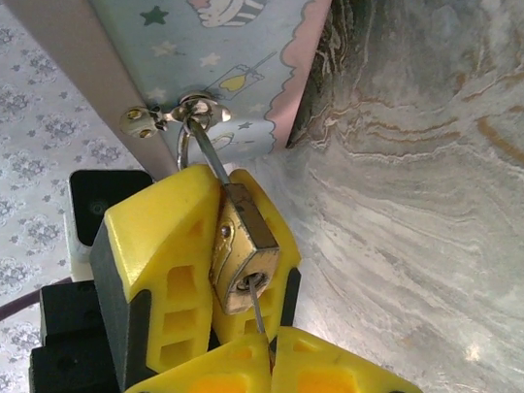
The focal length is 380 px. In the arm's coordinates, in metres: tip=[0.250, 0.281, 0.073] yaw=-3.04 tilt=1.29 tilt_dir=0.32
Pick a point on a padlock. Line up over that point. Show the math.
Padlock: pixel (243, 255)
Going straight down, the gripper lands at: (462, 296)
Offset right in the picture ≈ -0.016 m
Offset up in the picture ≈ 0.018 m
Picture right, in the arm's axes = (cos(yaw), sin(yaw)) = (cos(-3.04), sin(-3.04)) = (-0.995, -0.101)
Picture up, in the arm's axes = (-sin(yaw), cos(yaw)) = (0.101, -0.995)
Move = offset right × picture right + offset up × picture up = -0.016 × (-0.995, -0.101) + 0.018 × (0.101, -0.995) = (0.018, -0.016) m
Goal = tip + move = (0.250, 0.281) + (0.018, -0.016) = (0.268, 0.265) m
Distance to move = √(0.018² + (-0.016)²) = 0.024 m
Lined up to begin with (within 0.02 m)? 0.024 ≥ 0.02, so no
